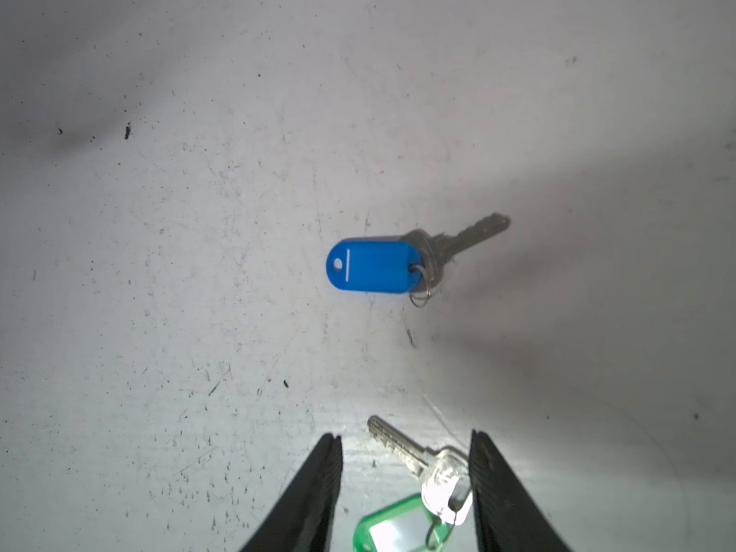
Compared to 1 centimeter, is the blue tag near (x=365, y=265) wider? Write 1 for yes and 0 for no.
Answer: 1
